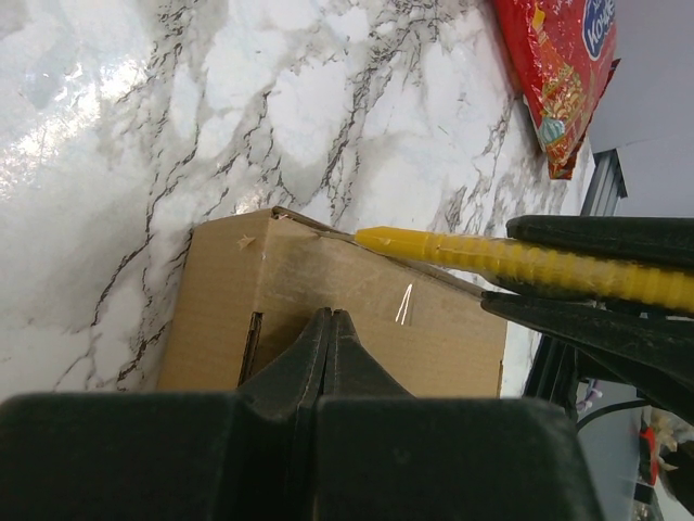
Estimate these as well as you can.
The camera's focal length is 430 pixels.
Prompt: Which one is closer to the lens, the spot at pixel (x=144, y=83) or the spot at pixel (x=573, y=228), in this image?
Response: It's the spot at pixel (x=573, y=228).

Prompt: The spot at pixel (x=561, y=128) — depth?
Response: Depth: 0.387 m.

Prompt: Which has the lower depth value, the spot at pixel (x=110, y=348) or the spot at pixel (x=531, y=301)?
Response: That would be the spot at pixel (x=531, y=301).

